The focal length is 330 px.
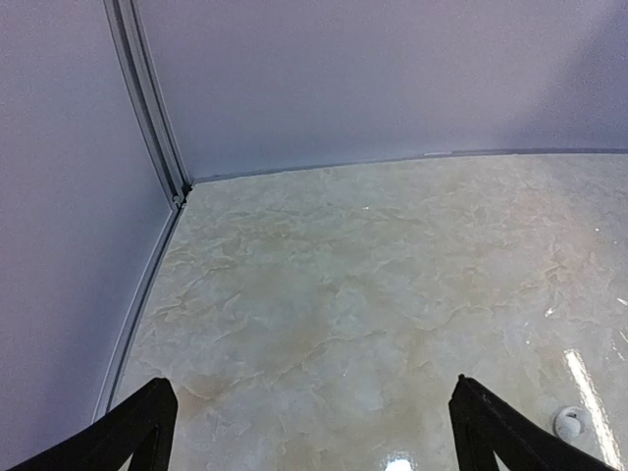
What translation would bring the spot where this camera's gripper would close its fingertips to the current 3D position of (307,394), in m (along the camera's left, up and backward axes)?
(0.003, -0.056, -0.111)

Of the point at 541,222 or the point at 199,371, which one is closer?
the point at 199,371

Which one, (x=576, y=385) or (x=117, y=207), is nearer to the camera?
(x=576, y=385)

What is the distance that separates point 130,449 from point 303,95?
41.0cm

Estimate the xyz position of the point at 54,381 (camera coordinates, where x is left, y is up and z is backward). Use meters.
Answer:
(0.200, -0.117, -0.189)

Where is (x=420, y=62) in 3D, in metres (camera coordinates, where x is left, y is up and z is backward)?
(-0.138, 0.214, -0.373)

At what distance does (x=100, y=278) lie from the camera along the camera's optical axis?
28.1cm

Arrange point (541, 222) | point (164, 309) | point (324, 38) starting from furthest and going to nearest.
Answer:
point (324, 38)
point (541, 222)
point (164, 309)

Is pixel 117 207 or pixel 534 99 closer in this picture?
pixel 117 207

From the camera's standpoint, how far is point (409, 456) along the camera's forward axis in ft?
0.532

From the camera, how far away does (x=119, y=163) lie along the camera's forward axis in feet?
1.094

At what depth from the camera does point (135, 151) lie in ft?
1.220

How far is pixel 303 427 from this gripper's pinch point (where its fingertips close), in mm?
118

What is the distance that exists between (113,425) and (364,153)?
1.451 ft

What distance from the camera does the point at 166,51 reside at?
351 mm

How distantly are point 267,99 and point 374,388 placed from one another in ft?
1.158

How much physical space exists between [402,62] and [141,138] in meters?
0.348

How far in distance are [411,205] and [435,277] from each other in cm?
10.2

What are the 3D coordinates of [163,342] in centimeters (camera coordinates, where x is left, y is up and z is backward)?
(12.1, -9.2, -24.6)

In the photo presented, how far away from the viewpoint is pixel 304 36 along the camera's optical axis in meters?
0.353

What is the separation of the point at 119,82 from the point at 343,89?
0.282 meters

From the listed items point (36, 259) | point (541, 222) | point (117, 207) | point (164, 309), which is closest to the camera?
point (36, 259)

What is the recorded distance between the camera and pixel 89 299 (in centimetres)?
25.9

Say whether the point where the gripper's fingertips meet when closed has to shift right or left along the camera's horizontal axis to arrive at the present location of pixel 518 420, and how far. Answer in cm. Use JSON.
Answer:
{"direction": "right", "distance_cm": 5.2}

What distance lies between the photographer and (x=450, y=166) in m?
0.397

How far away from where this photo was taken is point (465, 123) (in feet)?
1.401

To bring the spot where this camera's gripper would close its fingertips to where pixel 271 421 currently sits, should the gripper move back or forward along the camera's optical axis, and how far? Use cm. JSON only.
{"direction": "forward", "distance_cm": 9.9}
